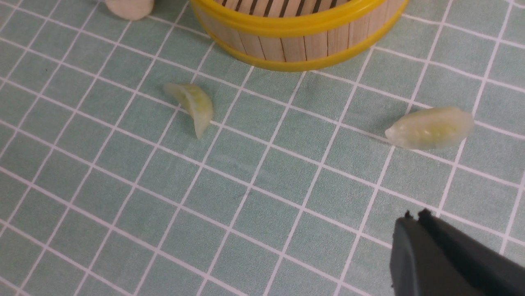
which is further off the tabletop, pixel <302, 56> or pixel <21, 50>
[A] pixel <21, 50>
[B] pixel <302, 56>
B
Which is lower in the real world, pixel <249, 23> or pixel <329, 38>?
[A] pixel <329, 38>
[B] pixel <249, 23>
A
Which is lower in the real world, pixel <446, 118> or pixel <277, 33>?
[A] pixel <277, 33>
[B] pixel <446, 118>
B
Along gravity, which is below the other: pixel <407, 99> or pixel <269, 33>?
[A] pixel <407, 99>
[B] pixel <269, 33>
A
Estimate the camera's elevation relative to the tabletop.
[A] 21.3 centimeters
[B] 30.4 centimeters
B
